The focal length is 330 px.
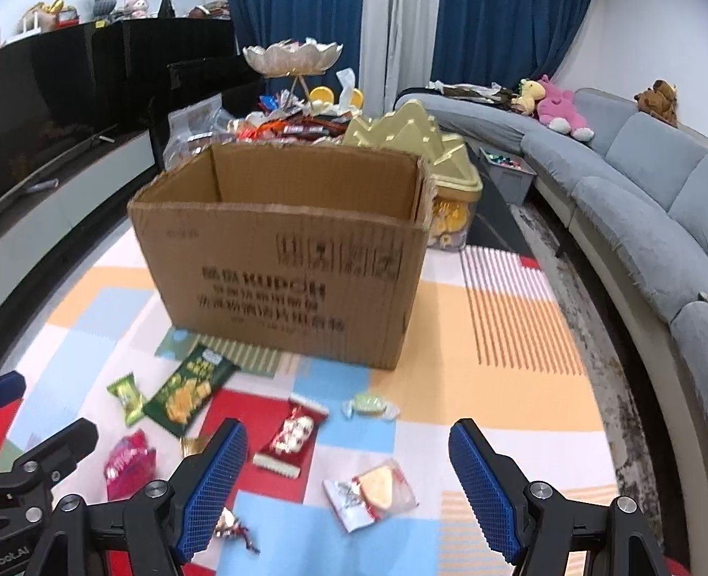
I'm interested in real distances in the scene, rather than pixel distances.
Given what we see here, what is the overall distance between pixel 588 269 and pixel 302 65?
1.26 meters

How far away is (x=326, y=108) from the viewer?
0.84m

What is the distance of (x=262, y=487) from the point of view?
20.1 cm

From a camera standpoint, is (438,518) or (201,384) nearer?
(438,518)

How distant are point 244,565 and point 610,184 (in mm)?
1371

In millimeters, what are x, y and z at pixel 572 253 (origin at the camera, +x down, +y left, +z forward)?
(-182, -945, 1211)

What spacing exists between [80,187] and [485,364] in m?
1.53

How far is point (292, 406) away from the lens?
242mm

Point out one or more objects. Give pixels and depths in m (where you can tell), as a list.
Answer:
- small pale green candy (370, 407): 0.250 m
- clear-wrapped pale snack (370, 493)

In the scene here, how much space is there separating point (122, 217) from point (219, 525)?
1744 mm

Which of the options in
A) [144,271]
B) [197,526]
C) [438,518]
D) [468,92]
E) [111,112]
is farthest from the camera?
[468,92]

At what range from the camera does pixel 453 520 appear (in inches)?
7.33

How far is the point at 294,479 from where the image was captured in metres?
0.21

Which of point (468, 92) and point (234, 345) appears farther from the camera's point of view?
point (468, 92)

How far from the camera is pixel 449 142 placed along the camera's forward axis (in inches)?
15.38

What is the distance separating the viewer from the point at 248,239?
0.21m

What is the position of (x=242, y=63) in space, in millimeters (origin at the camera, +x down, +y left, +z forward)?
(-1653, 777, 1888)

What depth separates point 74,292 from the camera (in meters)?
0.36
